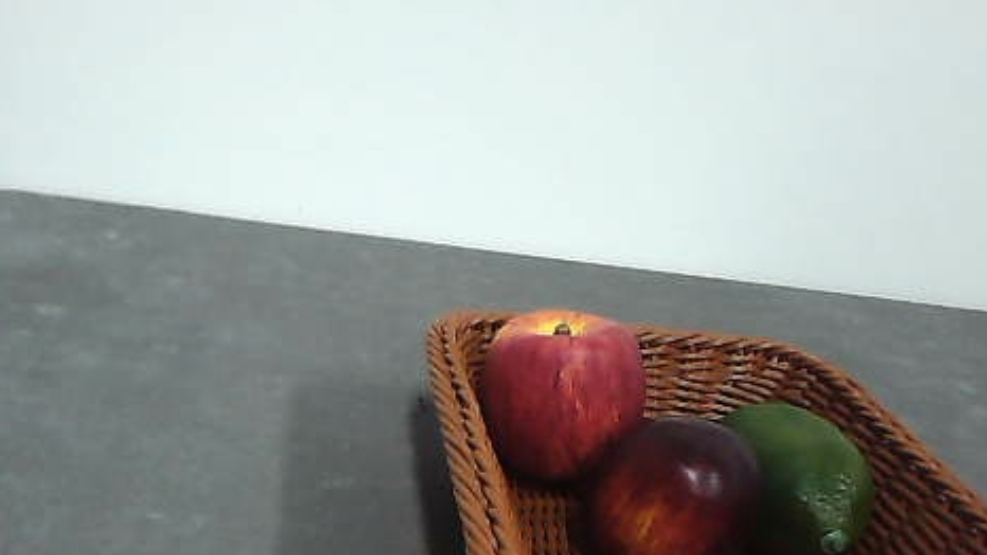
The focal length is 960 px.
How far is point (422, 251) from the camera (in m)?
0.719
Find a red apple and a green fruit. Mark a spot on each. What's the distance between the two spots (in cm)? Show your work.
Red apple: pixel (564, 378), depth ≈ 38.0 cm
Green fruit: pixel (812, 509), depth ≈ 35.6 cm
Difference in the image plane ≈ 9.9 cm
Depth difference = 38.0 - 35.6 = 2.4 cm
Straight-line distance = sqrt(difference in the image plane^2 + depth difference^2) = sqrt(9.9^2 + 2.4^2) = 10.2 cm
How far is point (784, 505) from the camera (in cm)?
36.1
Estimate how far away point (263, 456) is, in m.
0.425
